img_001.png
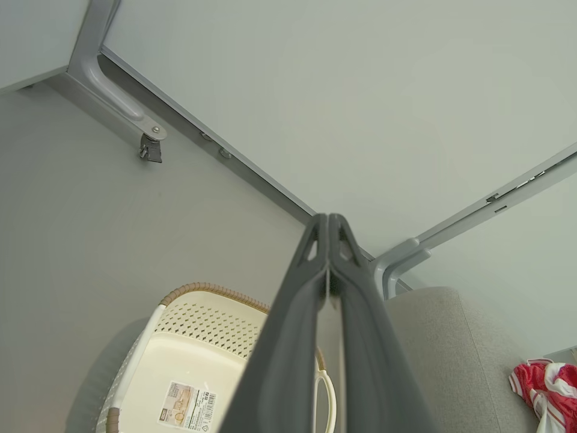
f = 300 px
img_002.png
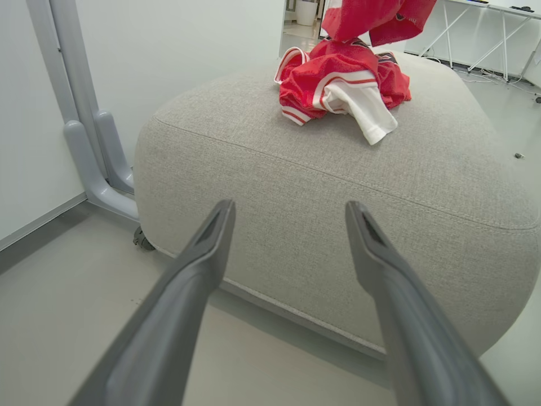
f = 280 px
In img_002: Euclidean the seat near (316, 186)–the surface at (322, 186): 0.7 cm
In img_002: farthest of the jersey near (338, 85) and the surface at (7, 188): the surface at (7, 188)
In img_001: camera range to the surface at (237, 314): 50.3 cm
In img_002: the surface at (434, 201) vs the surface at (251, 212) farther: the surface at (251, 212)
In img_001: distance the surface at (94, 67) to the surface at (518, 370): 98.0 cm
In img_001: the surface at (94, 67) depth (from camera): 58.4 cm
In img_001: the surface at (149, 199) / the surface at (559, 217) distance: 107.9 cm
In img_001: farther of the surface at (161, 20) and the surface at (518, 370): the surface at (161, 20)
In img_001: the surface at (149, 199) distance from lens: 64.8 cm
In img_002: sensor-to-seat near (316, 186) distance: 30.7 cm
